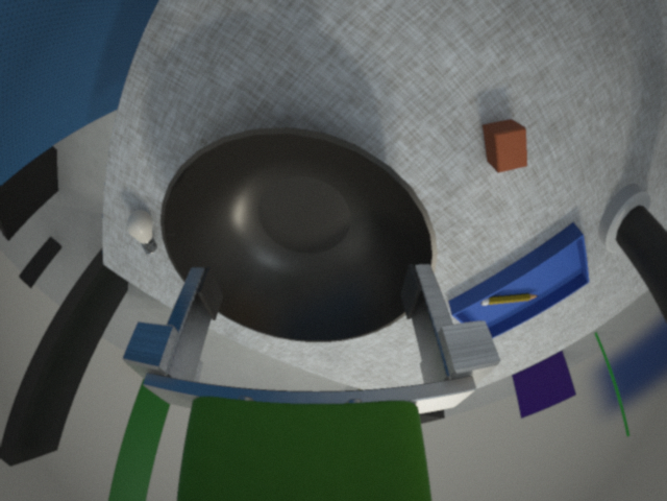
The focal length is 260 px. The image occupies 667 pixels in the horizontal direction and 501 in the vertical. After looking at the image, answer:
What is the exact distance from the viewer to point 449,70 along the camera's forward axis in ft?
0.43

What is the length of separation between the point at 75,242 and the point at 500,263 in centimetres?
252.0

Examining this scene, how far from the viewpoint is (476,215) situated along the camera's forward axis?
0.21 meters

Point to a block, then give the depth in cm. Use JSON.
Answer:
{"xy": [505, 145], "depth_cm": 14.1}

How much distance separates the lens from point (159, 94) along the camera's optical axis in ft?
0.49

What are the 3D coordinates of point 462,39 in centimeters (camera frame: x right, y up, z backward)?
(8.3, 13.5, -11.6)

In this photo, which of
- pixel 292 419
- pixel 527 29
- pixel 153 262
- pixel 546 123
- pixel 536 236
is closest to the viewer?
pixel 292 419

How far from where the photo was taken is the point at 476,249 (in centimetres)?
23.3

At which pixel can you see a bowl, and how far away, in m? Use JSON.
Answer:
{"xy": [297, 233], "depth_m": 0.231}

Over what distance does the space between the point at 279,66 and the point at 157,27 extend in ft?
0.35

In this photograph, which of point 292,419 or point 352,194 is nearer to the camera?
point 292,419

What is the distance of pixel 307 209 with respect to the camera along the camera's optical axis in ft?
0.70

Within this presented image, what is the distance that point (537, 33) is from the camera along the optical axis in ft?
0.32

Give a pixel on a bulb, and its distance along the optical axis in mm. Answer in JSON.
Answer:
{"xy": [142, 230], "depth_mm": 215}

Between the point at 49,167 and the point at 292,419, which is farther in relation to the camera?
the point at 49,167

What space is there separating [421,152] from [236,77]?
0.14 meters

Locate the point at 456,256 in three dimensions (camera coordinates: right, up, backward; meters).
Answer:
(0.122, -0.006, -0.241)

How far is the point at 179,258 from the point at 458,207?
231 millimetres

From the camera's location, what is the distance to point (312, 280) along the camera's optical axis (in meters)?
0.25

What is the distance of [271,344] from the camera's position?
1.298ft

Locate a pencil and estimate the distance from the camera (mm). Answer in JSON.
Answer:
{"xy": [508, 299], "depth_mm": 265}

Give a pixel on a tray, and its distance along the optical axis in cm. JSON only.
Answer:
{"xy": [538, 283], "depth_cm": 25.6}
